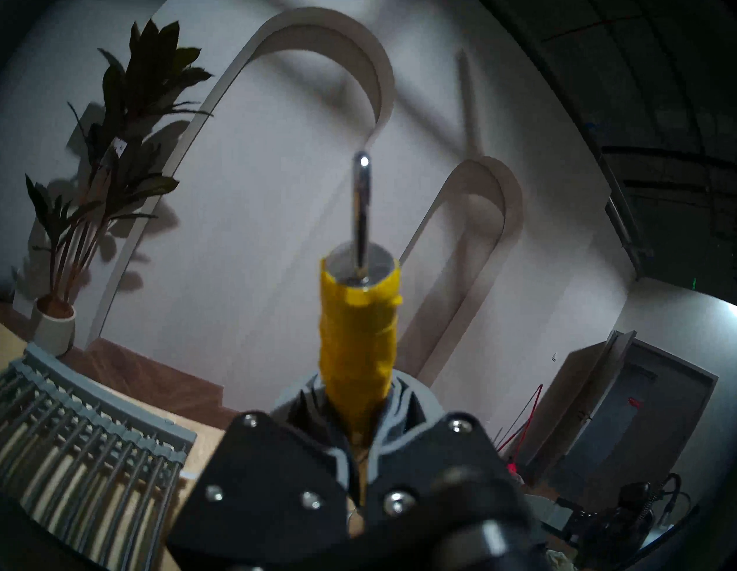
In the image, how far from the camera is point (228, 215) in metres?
1.48

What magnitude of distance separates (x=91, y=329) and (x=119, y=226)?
1.860 ft

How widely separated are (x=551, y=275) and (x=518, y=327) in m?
0.53

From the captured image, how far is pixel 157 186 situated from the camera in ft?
3.62

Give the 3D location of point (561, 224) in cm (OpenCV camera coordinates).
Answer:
(158.9, -50.3, 220.2)

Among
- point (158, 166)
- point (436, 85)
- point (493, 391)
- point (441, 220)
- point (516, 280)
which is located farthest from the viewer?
point (493, 391)

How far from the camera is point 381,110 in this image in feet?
5.27

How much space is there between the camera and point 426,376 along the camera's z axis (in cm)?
214.3

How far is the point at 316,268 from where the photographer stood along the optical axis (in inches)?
60.95

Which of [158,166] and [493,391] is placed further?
[493,391]

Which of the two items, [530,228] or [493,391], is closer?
[530,228]

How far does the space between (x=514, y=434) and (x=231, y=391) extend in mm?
3113

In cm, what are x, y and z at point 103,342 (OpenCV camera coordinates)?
(-148.6, 32.1, 134.9)

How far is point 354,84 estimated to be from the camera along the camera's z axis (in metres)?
1.53

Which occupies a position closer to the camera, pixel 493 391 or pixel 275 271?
pixel 275 271

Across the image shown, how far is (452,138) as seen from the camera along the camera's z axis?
1648 millimetres

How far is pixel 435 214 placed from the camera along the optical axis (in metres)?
1.96

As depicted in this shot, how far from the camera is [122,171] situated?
100.8 centimetres

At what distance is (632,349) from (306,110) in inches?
184.00

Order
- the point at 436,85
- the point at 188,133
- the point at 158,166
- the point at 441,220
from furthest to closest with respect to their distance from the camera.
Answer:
the point at 441,220 → the point at 436,85 → the point at 188,133 → the point at 158,166

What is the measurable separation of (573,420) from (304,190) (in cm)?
401.7

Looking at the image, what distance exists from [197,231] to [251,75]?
880 mm

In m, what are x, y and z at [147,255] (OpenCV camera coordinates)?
(-1.177, -0.161, 1.376)
